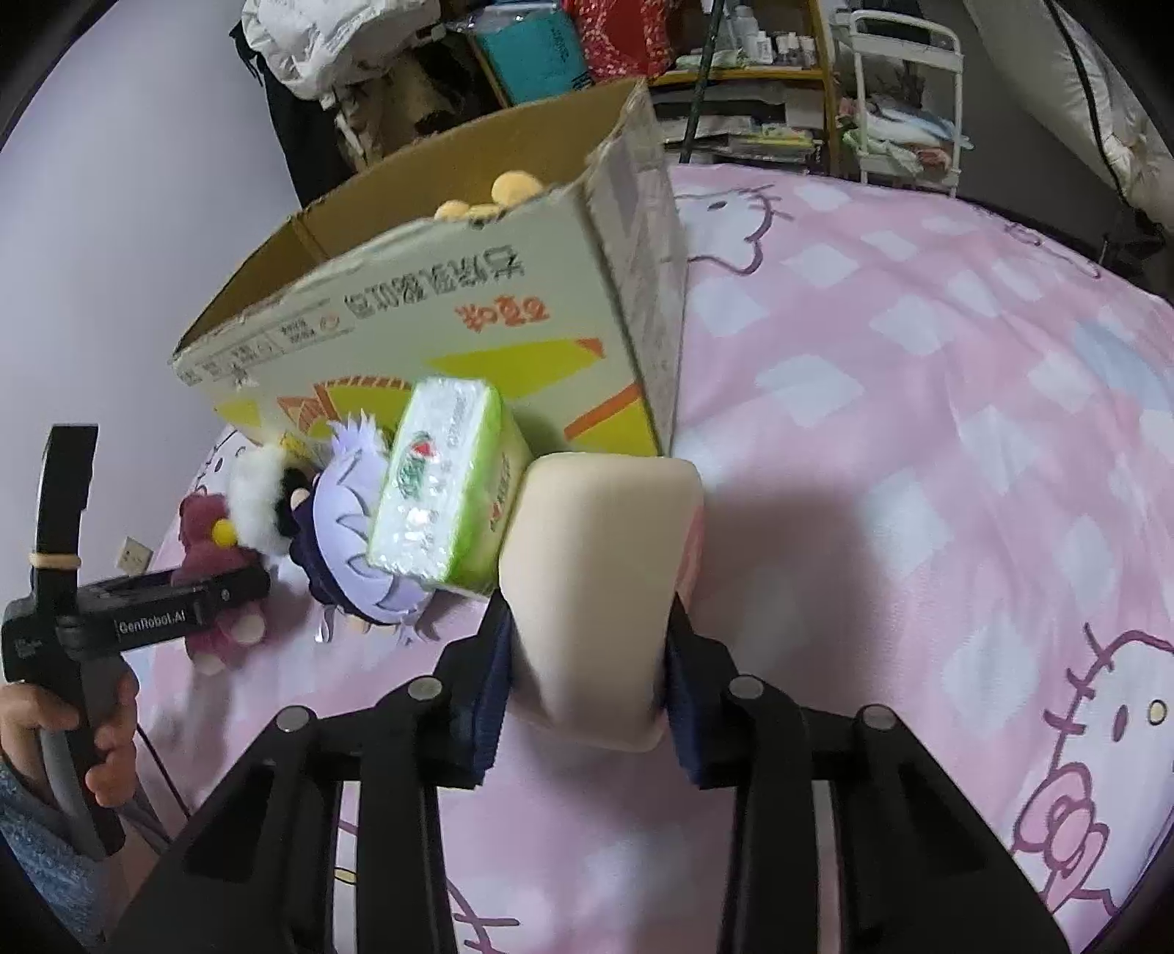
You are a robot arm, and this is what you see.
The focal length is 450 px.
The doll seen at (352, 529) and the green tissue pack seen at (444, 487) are 0.053 m apart.
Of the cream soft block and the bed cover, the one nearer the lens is the cream soft block.
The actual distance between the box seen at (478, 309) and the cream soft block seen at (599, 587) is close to 0.075 m.
